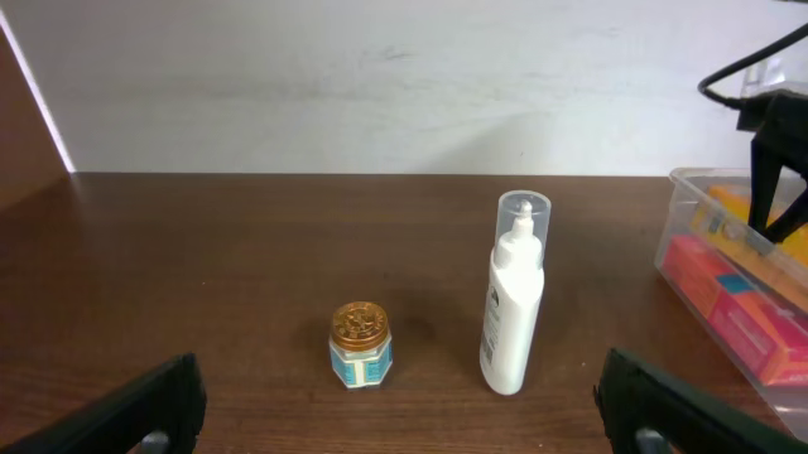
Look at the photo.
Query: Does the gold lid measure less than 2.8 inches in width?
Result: Yes
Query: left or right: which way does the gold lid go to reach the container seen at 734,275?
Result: right
